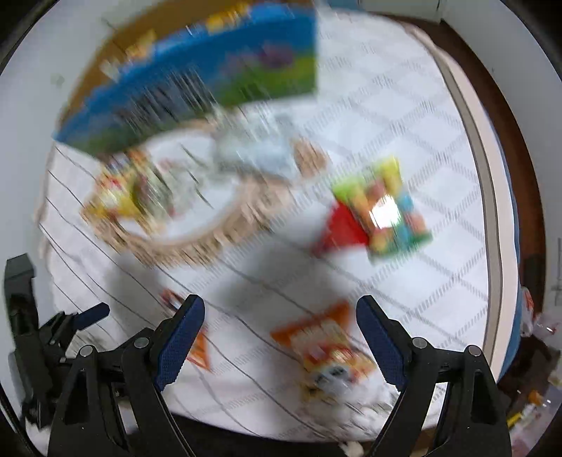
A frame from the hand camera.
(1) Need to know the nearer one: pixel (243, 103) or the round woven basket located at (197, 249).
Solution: pixel (243, 103)
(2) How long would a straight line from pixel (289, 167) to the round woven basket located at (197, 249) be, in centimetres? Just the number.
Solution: 15.5
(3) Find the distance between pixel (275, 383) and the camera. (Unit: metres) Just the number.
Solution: 0.239
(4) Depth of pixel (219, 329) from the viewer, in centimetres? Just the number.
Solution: 25.8
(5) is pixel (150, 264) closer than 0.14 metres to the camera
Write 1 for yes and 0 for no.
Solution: 0
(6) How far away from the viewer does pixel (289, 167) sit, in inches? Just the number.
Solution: 9.0
